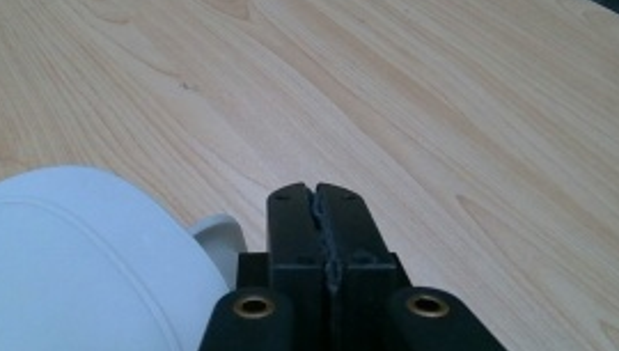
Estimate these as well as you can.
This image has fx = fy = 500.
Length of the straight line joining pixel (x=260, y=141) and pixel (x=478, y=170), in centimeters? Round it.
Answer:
11 cm
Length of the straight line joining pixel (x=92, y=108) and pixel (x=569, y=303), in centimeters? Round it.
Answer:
25 cm
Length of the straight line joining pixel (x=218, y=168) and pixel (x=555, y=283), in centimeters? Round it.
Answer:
16 cm
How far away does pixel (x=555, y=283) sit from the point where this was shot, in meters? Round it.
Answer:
0.21 m
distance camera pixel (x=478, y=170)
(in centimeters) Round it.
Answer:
24 cm
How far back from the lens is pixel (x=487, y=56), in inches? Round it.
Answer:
12 in
